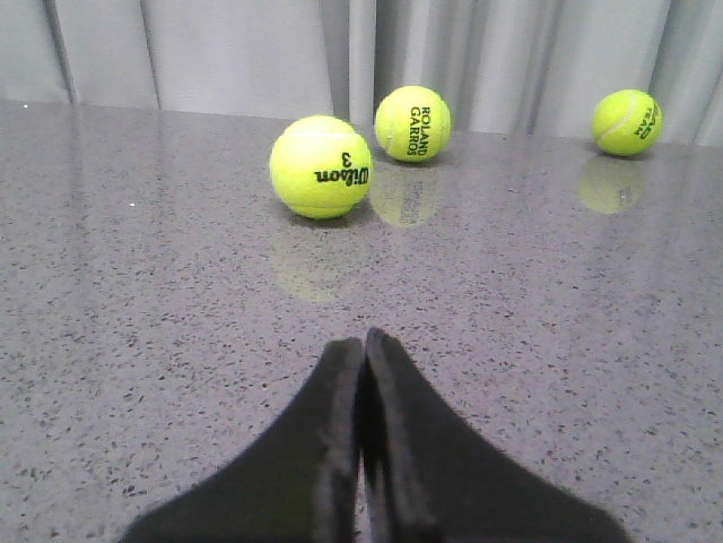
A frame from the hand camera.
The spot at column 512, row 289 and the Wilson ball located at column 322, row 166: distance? Around 0.132 metres
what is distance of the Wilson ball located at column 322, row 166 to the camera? Around 0.337 metres
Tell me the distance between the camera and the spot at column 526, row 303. Around 0.293 metres
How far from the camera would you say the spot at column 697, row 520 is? Around 0.180 metres
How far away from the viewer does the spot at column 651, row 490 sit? Around 0.190 metres
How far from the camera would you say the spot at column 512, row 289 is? Around 0.306 metres
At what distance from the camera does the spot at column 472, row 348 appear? Around 0.254 metres
